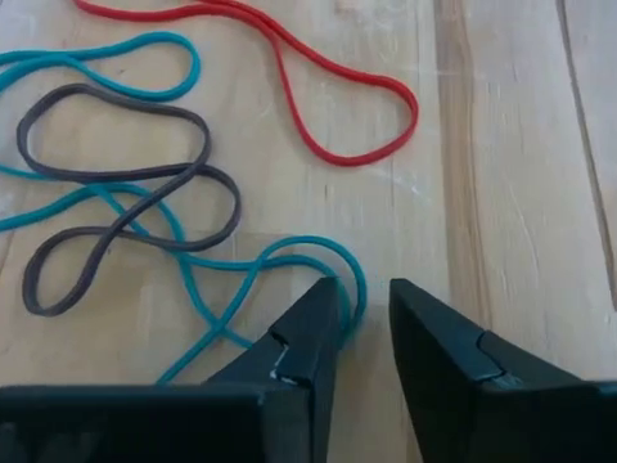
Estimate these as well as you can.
[request] What distance separates point (599, 205) from the camera (mm)?
[reply] about 116mm
[request] Tell me the distance between the camera and point (609, 376). I need it in mm.
[reply] about 101mm
[request] Tell me which of point (468, 398) and point (359, 380) is more distant from the lens.
[reply] point (359, 380)
[request] Which is further off, point (67, 299) or point (135, 86)?
[reply] point (135, 86)
[request] Checking: how far is point (544, 167) from my camera right now (mm)?
[reply] about 122mm
